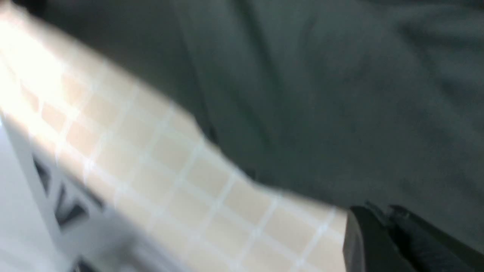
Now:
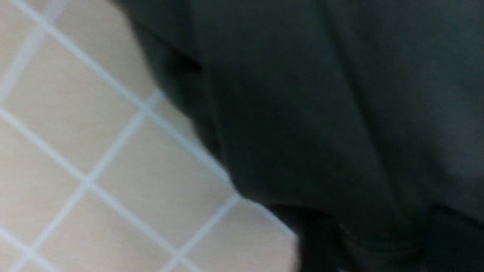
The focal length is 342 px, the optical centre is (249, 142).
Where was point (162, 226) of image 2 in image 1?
[194, 194]
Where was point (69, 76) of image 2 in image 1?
[157, 143]
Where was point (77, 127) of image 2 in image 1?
[161, 161]
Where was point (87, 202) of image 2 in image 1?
[166, 191]
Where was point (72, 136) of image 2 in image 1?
[159, 165]
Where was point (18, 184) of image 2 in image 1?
[139, 190]
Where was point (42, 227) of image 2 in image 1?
[148, 207]
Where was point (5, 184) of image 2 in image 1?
[134, 191]
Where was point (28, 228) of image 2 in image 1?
[143, 208]
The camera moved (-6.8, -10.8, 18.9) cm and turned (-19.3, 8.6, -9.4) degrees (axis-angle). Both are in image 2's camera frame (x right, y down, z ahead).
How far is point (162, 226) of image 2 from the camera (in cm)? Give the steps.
In image 1: (194, 194)
Lens distortion: small
Without the rotation = (194, 194) rotated by (19.3, -8.6, 9.4) degrees = (140, 63)
Disparity in y = 63 − 226 = -163 px
Pixels from centre = 63 − 142 = -79 px
Depth = (focal length × move down − pixels from centre × move ahead) ÷ disparity = (342 × (-10.8) − (-79) × 18.9) ÷ (-163) = (-3693.6 − (-1493.1)) ÷ (-163) = -2200.5 ÷ (-163) = 13.5 cm
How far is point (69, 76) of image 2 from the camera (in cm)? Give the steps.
In image 1: (157, 143)
Lens distortion: small
Without the rotation = (157, 143) rotated by (19.3, -8.6, 9.4) degrees = (102, -2)
Disparity in y = -2 − 76 = -78 px
Pixels from centre = -2 − 142 = -144 px
Depth = (focal length × move down − pixels from centre × move ahead) ÷ disparity = (342 × (-10.8) − (-144) × 18.9) ÷ (-78) = (-3693.6 − (-2721.6)) ÷ (-78) = -972 ÷ (-78) = 12.5 cm
